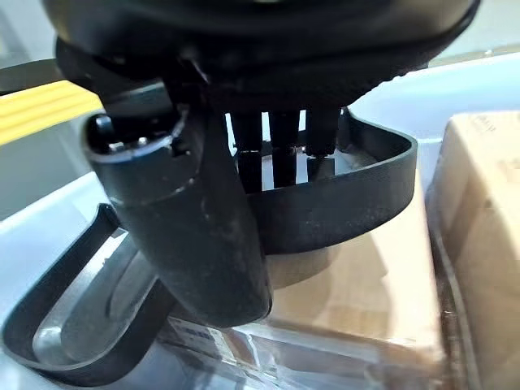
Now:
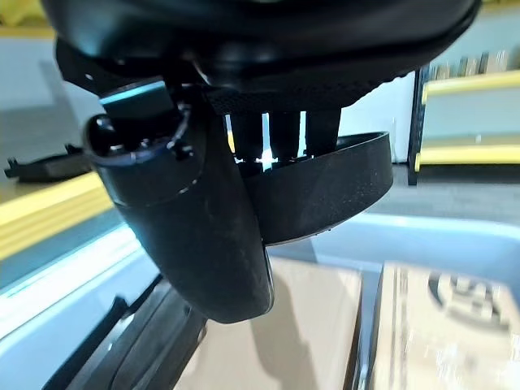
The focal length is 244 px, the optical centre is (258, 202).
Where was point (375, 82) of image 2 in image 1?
on the gripper
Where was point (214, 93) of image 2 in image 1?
on the gripper
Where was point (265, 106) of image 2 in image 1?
on the gripper
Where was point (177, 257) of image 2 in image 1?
on the gripper
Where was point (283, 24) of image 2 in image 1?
on the gripper
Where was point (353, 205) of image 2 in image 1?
on the gripper
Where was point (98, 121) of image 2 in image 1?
on the gripper
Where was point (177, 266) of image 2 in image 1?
on the gripper
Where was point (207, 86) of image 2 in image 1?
on the gripper
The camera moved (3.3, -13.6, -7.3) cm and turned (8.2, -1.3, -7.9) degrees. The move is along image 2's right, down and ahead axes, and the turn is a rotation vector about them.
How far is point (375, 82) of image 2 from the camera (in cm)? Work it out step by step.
In image 1: it moves with the camera, so can't triangulate
Estimated depth: about 5.8 cm
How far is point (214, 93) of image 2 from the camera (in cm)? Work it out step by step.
In image 1: it moves with the camera, so can't triangulate
Estimated depth: about 6.1 cm
